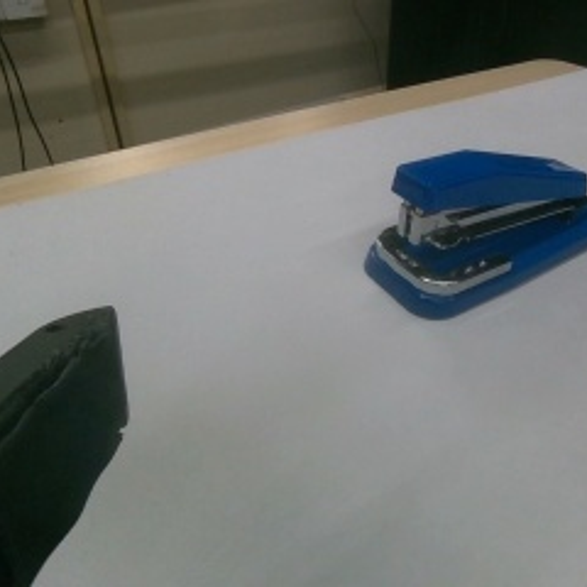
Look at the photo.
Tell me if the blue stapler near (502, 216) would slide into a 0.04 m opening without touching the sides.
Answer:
no
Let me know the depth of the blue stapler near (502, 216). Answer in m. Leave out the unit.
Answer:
0.253
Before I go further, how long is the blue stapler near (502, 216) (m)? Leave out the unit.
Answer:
0.112
